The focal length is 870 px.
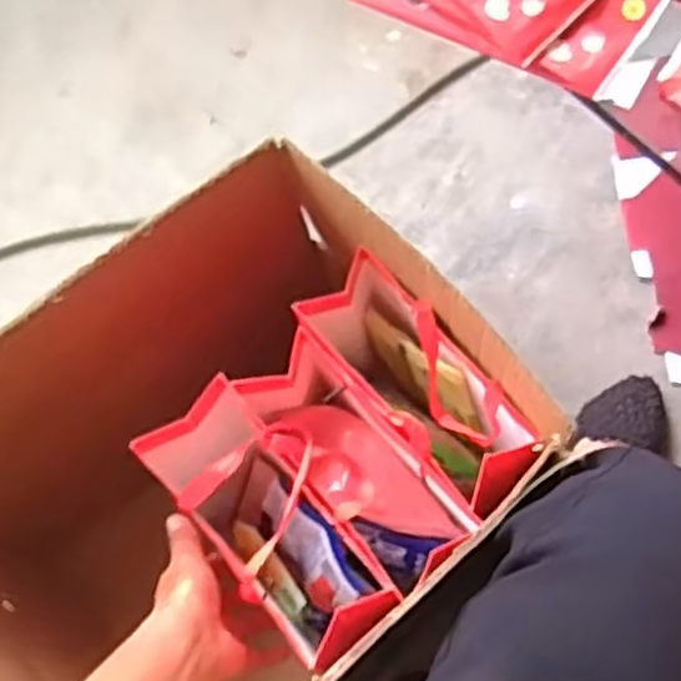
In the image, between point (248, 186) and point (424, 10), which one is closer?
point (424, 10)

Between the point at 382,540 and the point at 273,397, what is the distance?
13.8 centimetres

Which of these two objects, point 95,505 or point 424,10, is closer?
point 424,10

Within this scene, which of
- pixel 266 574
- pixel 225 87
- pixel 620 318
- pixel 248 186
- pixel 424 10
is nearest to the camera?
pixel 424 10

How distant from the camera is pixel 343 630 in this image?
0.54m

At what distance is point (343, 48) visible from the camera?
102.5 cm

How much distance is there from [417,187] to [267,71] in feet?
0.70

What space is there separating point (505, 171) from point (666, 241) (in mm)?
187

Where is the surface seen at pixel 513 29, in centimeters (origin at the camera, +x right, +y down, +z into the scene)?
(8.1, -14.0, 41.0)

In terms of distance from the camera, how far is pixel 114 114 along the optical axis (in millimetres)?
1034

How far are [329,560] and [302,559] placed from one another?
34mm

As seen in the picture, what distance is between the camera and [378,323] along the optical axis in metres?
0.69

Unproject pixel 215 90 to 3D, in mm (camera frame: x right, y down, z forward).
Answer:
(-124, -263, 1023)

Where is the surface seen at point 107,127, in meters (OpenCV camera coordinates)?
(-0.235, -0.219, 1.027)

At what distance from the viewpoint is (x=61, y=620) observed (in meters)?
0.73

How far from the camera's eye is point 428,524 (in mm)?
598

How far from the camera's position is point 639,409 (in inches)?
30.97

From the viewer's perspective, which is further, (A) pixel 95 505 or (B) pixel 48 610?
(A) pixel 95 505

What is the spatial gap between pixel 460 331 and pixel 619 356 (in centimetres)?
33.7

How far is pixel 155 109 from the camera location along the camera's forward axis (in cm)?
102.8

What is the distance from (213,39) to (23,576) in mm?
606

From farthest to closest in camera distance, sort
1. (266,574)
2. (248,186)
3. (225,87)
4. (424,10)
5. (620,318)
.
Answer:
(225,87), (620,318), (266,574), (248,186), (424,10)

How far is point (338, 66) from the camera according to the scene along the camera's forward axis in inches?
40.09
